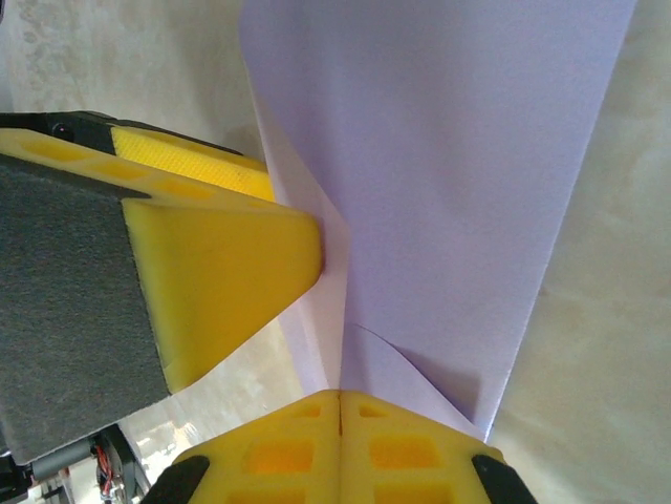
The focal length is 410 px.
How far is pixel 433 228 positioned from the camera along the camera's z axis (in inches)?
3.72

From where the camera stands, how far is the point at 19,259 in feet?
0.205

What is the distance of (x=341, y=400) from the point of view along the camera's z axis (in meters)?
0.084

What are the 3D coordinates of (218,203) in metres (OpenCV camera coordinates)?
(-0.022, -0.010, 0.076)

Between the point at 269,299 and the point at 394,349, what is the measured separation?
0.142 ft

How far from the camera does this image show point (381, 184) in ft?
0.338

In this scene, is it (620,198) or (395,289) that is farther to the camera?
(395,289)

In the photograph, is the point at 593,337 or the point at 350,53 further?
the point at 350,53

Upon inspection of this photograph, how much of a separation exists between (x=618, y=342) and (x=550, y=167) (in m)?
0.033

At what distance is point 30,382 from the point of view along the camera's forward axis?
69mm

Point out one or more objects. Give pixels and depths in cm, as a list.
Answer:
- paper (451,158): 8.8 cm

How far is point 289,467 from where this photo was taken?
0.072 metres

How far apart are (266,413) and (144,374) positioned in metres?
0.109

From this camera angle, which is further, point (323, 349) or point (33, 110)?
point (33, 110)

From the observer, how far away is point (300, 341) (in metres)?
0.143

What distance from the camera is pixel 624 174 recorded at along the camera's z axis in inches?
2.63

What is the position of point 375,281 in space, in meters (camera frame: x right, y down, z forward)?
(0.011, 0.007, 0.110)

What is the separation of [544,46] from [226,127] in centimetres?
11.2
